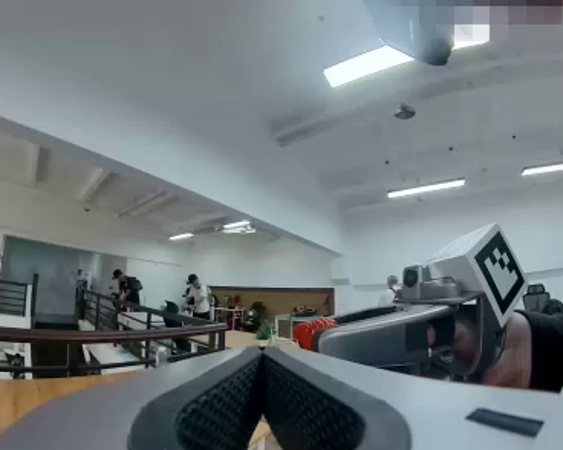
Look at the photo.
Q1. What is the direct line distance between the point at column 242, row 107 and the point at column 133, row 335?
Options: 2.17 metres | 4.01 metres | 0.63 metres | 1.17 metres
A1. 2.17 metres

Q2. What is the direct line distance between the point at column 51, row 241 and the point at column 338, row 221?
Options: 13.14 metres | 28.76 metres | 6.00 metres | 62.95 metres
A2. 6.00 metres

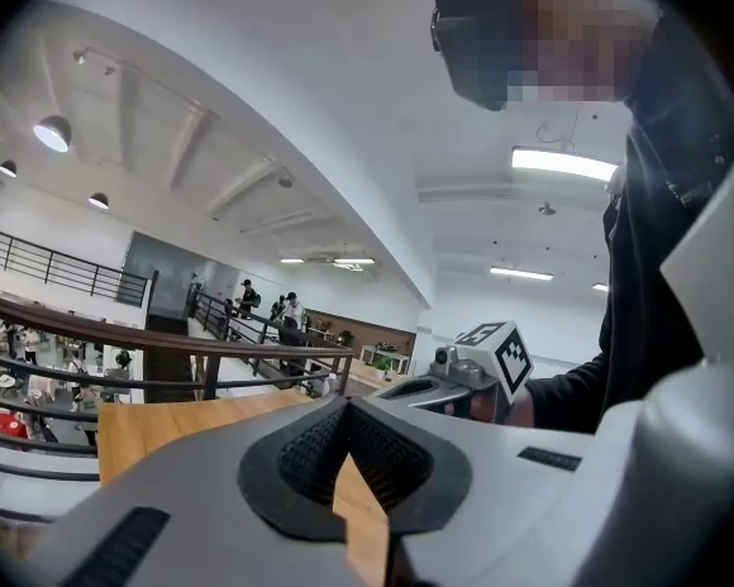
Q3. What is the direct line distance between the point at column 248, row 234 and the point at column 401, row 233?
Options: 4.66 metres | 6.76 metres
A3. 4.66 metres

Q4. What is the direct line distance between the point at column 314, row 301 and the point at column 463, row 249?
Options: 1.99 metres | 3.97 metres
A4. 3.97 metres

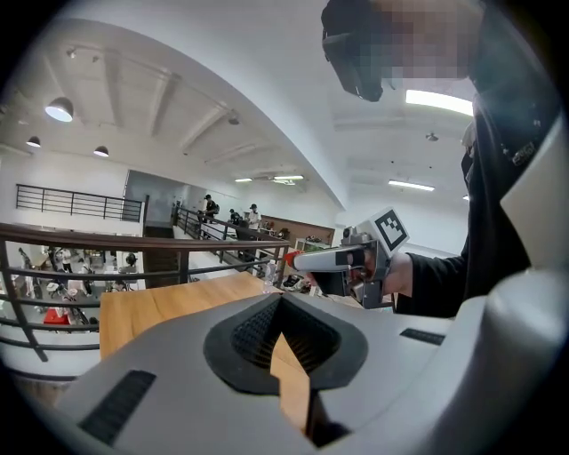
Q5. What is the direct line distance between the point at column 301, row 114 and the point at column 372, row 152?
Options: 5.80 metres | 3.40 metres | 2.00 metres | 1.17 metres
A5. 2.00 metres

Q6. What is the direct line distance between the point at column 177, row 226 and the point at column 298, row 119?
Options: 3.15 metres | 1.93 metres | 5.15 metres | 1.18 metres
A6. 5.15 metres

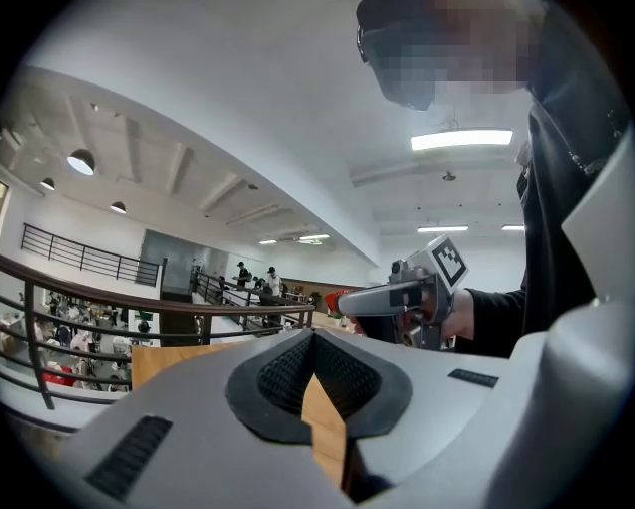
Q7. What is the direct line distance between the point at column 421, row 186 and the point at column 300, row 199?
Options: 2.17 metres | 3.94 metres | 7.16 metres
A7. 2.17 metres

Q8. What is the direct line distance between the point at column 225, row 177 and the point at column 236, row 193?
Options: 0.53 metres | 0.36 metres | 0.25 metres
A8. 0.53 metres

